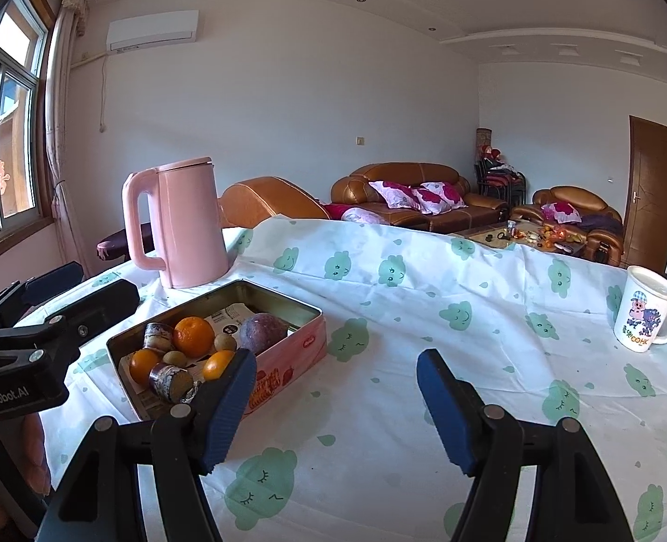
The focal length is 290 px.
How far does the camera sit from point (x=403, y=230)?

0.48 meters.

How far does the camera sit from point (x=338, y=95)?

2.58 meters.

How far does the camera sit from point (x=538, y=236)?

1.71 meters.

